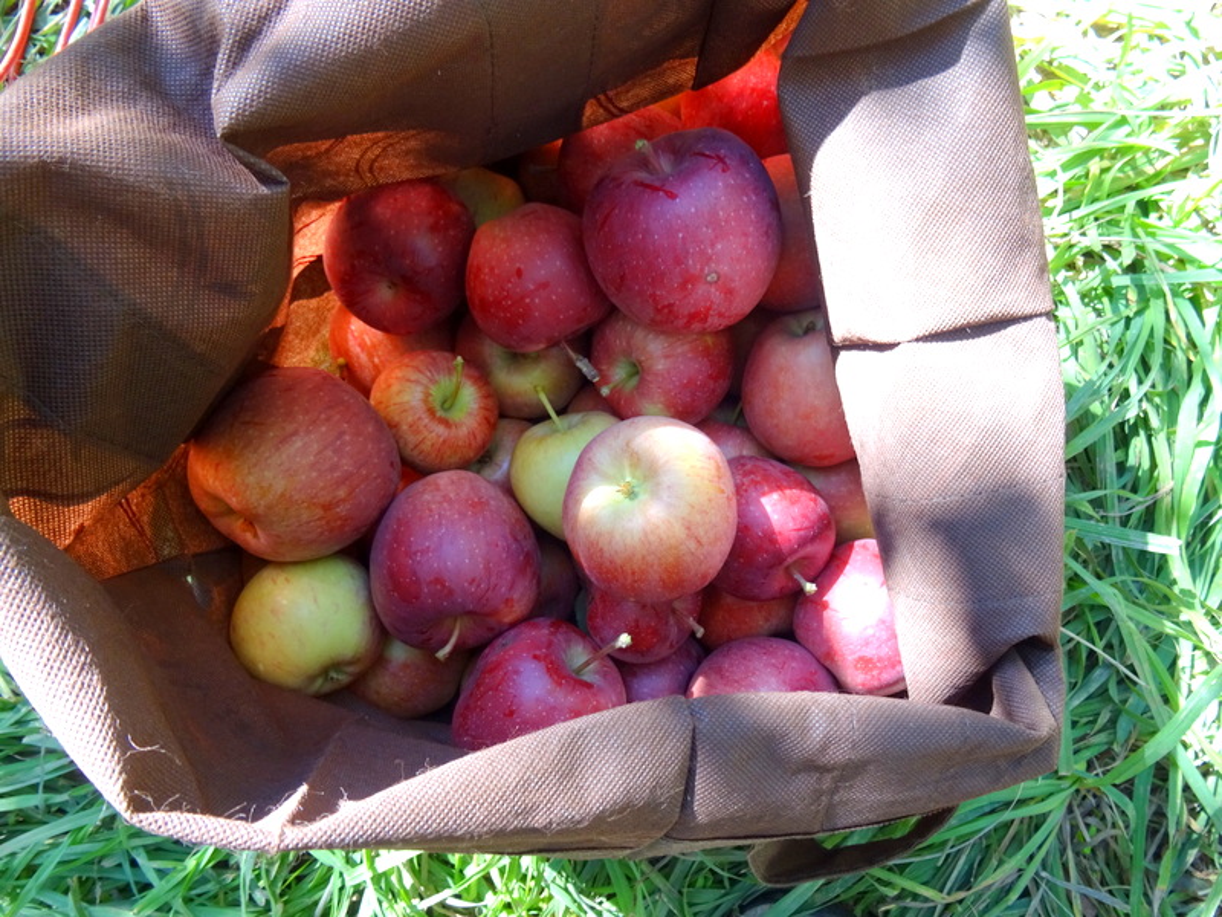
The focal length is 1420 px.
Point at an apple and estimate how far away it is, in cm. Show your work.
Location: (292, 465)
Endpoints: (187, 469), (399, 460)
Size in pixels = sqrt((399 - 187)^2 + (469 - 460)^2) = 212 px
Real size: about 8.3 cm
Distance from the camera = focal length * real size / size in pixels = 1420 * 8.3 / 212 = 55.6 cm
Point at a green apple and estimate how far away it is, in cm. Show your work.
Location: (307, 624)
Endpoints: (229, 635), (376, 615)
Size in pixels = sqrt((376 - 229)^2 + (635 - 615)^2) = 148 px
Real size: about 5.9 cm
Distance from the camera = focal length * real size / size in pixels = 1420 * 5.9 / 148 = 56.6 cm
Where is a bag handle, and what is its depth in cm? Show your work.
Location: (836, 858)
Endpoints: (752, 871), (953, 813)
Size in pixels = sqrt((953 - 752)^2 + (871 - 813)^2) = 209 px
Real size: about 8.1 cm
Distance from the camera = focal length * real size / size in pixels = 1420 * 8.1 / 209 = 55.0 cm
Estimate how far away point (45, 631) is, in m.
0.435
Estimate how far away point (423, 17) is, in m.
0.479
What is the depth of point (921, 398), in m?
0.510
